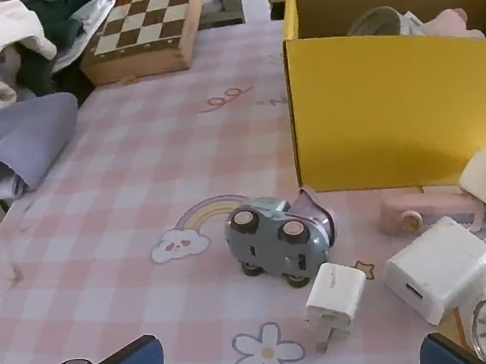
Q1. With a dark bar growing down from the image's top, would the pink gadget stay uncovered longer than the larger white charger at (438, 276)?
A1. No.

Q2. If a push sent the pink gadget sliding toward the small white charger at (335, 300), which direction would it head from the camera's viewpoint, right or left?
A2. Left.

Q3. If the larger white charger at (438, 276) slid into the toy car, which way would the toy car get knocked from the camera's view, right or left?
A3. Left.

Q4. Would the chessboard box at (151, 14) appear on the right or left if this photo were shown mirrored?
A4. Right.

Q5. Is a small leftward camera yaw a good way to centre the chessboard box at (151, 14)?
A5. Yes.

